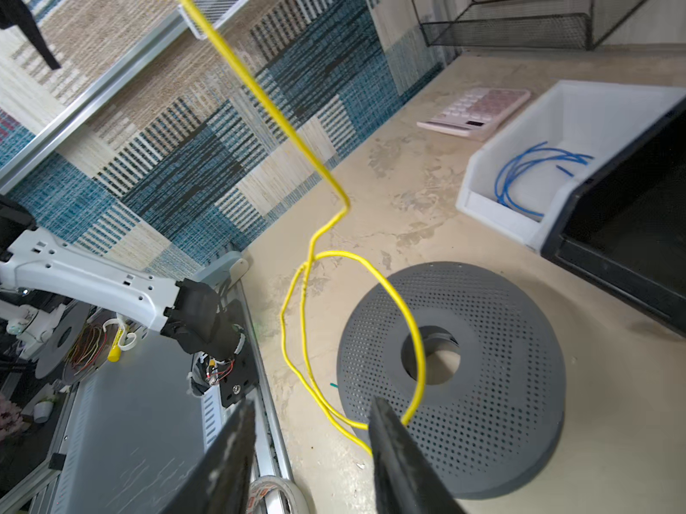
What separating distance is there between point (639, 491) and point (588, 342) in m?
0.11

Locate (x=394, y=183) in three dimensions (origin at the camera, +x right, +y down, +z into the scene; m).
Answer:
(0.093, -0.130, 0.561)

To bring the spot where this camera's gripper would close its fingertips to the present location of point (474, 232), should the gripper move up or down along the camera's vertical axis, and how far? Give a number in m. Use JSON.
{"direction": "up", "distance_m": 0.082}

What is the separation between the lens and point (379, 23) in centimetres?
66.3

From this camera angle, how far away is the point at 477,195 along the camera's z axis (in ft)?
1.30

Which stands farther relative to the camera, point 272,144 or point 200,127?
point 272,144

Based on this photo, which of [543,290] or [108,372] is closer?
[543,290]

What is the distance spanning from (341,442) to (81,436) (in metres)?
0.64

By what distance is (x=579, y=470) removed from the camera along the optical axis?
0.833ft

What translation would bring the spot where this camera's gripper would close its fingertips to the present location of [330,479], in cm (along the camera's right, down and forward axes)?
(-0.4, 18.3, 23.3)

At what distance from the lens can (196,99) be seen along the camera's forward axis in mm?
571

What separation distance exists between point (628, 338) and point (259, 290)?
1.695 ft

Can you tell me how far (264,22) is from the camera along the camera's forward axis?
0.56m

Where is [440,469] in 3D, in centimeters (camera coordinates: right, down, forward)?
(7.4, 15.4, 23.6)

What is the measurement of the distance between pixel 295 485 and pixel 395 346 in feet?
0.65

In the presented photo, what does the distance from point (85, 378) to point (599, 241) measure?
1.07 meters

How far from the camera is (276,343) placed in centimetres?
47.7

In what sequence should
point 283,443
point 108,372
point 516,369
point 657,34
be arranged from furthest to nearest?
1. point 108,372
2. point 657,34
3. point 283,443
4. point 516,369

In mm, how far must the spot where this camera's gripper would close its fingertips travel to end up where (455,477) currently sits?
195

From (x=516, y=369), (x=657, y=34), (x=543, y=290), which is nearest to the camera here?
(x=516, y=369)

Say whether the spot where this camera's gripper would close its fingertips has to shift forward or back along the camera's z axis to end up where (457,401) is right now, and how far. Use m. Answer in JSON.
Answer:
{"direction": "forward", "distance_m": 0.162}

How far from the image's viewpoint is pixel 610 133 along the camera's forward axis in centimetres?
37.7

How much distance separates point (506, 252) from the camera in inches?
15.11

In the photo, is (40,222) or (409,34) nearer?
(40,222)

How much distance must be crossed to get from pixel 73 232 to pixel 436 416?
0.77 metres

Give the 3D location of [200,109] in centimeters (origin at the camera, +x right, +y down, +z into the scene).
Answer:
(-30.4, -29.4, 58.4)

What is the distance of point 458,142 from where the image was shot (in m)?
0.54
